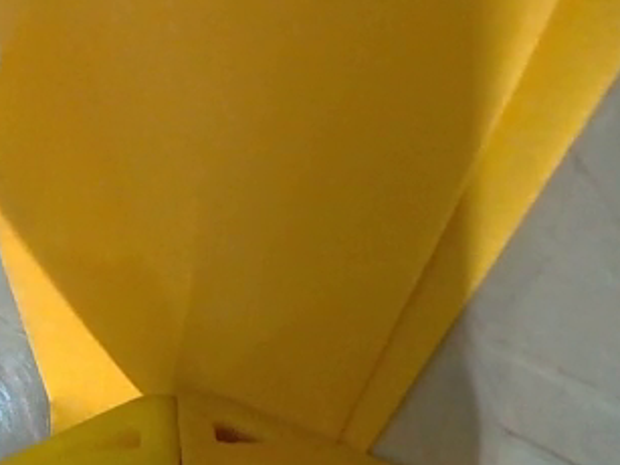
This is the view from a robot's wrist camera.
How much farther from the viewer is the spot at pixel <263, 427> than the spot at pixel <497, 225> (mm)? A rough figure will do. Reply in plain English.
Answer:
Roughly 24mm farther from the camera.
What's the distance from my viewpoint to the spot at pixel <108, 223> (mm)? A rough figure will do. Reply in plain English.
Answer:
Around 86mm.
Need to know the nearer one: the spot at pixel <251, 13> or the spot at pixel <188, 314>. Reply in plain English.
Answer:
The nearer one is the spot at pixel <251, 13>.
